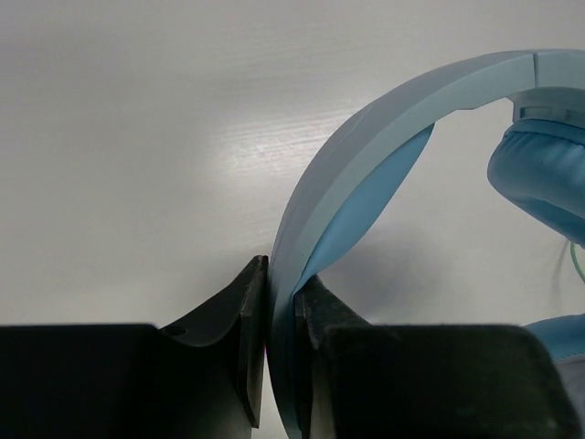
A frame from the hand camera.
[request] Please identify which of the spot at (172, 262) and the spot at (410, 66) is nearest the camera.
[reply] The spot at (172, 262)
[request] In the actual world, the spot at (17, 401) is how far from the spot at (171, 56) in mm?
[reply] 289mm
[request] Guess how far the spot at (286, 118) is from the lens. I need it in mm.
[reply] 287mm
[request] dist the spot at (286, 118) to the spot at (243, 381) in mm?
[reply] 242mm
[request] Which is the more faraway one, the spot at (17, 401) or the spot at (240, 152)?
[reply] The spot at (240, 152)
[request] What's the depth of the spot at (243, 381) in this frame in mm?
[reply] 77mm
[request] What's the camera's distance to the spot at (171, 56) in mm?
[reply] 270mm
